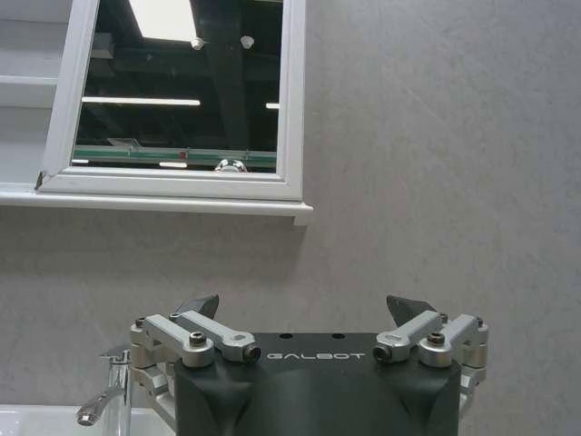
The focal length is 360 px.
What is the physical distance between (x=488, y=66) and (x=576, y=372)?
69.5 centimetres

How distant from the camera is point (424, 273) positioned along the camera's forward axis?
73.5 centimetres

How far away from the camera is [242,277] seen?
0.722 metres

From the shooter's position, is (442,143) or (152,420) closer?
(152,420)

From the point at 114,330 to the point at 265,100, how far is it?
54.4cm

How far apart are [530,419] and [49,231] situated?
40.98 inches

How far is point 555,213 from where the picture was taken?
0.767 meters

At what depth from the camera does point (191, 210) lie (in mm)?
643

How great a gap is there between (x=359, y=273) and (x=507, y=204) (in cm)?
36.5

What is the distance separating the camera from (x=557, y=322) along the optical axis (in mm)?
722

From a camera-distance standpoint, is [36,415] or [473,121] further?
[473,121]

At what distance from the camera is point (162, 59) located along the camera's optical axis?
71.2 centimetres

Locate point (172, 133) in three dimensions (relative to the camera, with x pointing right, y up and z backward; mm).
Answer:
(-220, 170, -683)

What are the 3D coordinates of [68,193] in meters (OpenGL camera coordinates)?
(-0.394, 0.049, -0.636)

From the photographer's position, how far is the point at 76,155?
66.1 cm

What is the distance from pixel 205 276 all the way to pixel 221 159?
0.784ft

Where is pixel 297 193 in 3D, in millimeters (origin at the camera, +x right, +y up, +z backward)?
(21, 49, -645)

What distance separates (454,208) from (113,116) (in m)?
0.729

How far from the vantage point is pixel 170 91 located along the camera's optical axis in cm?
69.9

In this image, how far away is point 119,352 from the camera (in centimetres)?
59.5
